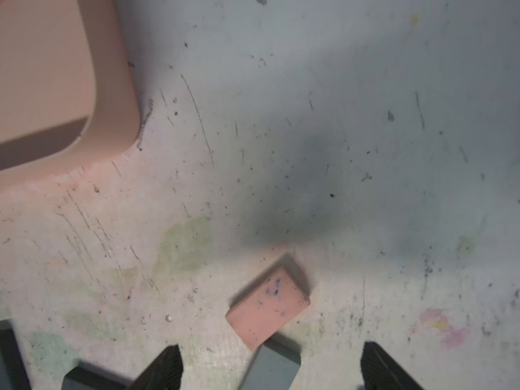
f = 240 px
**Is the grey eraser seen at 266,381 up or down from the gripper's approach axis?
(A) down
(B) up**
A

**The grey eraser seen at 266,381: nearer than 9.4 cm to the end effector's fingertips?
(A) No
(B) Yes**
B

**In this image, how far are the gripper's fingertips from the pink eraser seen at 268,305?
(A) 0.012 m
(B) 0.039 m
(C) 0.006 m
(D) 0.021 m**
B

